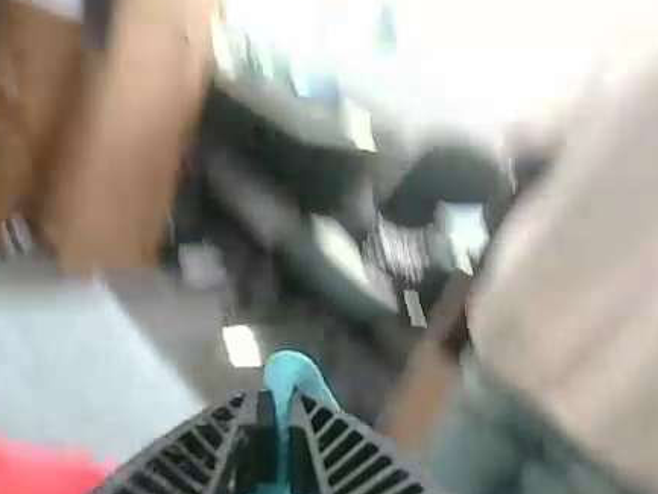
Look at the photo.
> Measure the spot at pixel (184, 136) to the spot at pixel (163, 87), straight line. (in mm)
About 193 mm apart.
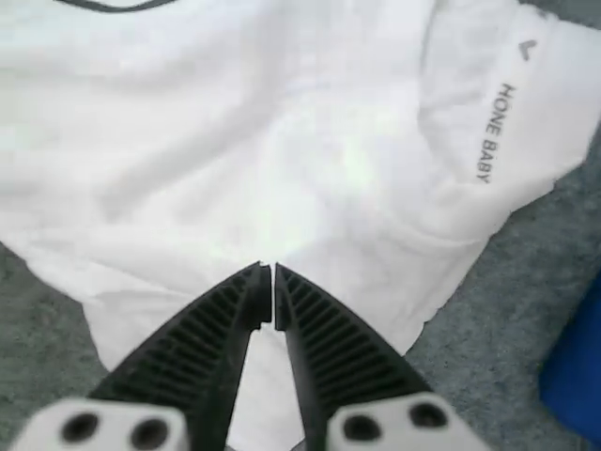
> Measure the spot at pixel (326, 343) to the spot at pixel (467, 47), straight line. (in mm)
About 108 mm apart.
